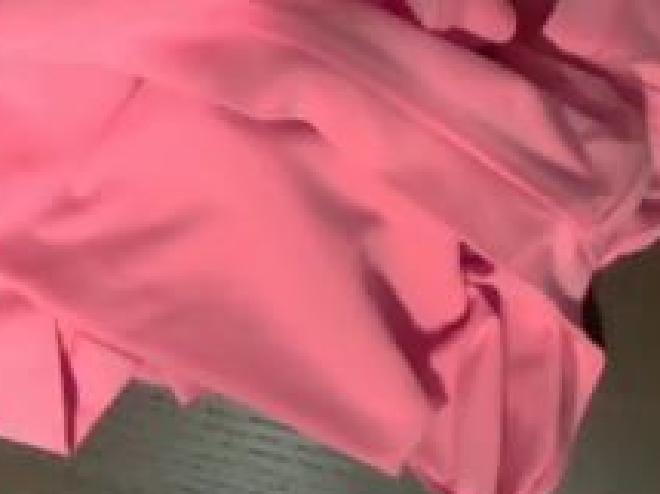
Prompt: Which is closest to the camera between pixel (38, 259) and pixel (526, 99)?
Response: When pixel (38, 259) and pixel (526, 99) are compared by distance to the camera, the closer is pixel (526, 99).

Prompt: Need depth of pixel (268, 492) from the camera. I need it in cm.
Response: The camera is separated from pixel (268, 492) by 27.8 cm.

Prompt: How far away does pixel (244, 397) sit from the point where this was shot? I need it in cm.
Response: The image puts pixel (244, 397) at a depth of 23.8 cm.

Prompt: Pixel (419, 314) — depth? I need it in cm.
Response: From the viewpoint of this photo, pixel (419, 314) is 23.3 cm away.

Prompt: For my depth test, please say which of pixel (458, 213) and pixel (409, 489) is the farther object.
Response: Between pixel (458, 213) and pixel (409, 489), the more distant from the lens is pixel (409, 489).

Prompt: In three-dimensional space, how far apart are pixel (419, 314) and pixel (458, 213)? I need it in cm.
Response: The direct distance between pixel (419, 314) and pixel (458, 213) works out to 3.5 cm.

Prompt: Checking: how far is pixel (268, 492) from pixel (244, 397)? I need it in cm.
Response: Measured in 3D, the distance from pixel (268, 492) to pixel (244, 397) is 5.1 cm.

